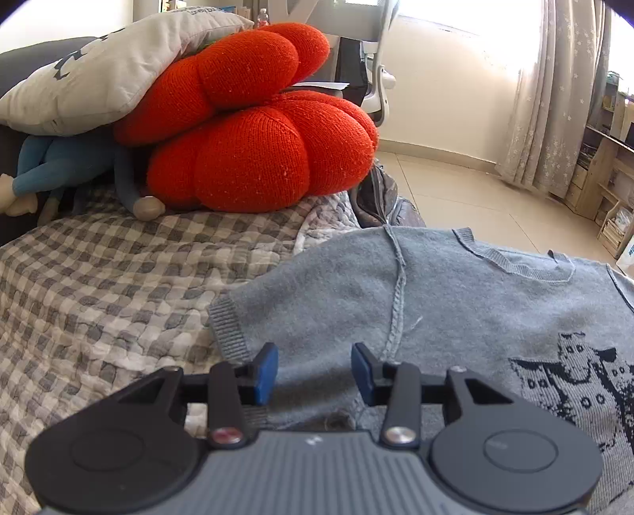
Q: How far is the surface at <79, 361> from where the picture was taken (centimetres)? No need to be exact.
A: roughly 18 centimetres
Q: How far is the checked quilt at <99, 285> from where the picture was taken (centimetres)? No need to be exact.
A: roughly 25 centimetres
Q: How far is the surface at <453, 58> from where the picture was taken (centimetres)? No need to be exact.
A: roughly 147 centimetres
